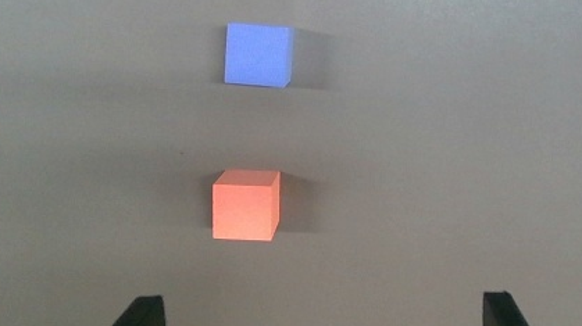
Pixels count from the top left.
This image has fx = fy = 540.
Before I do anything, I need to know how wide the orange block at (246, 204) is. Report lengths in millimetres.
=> The orange block at (246, 204): about 71 millimetres.
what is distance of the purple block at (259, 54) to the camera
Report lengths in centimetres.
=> About 52.8 centimetres.
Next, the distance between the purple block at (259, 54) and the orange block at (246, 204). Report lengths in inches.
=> It comes to 6.2 inches.
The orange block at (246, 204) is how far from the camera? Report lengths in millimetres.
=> The camera is 560 millimetres from the orange block at (246, 204).
